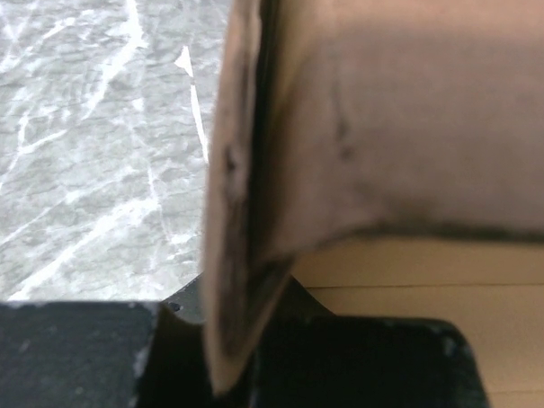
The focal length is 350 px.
The surface at <68, 37> is how far from the camera?

about 248 millimetres

Roughly how far is the surface at <49, 154> from the surface at <36, 143> in the actual scene?

about 11 millimetres

Which is farther away in this picture, the surface at <24, 12> or the surface at <36, 143>?

the surface at <24, 12>

Please report the distance between the lens and the surface at <420, 299>.

about 200 millimetres

Using depth, how far is the surface at <68, 37> from the surface at <24, 252>?

about 158 millimetres

How far off is the surface at <151, 191> from whoever took this picture?

about 212 millimetres

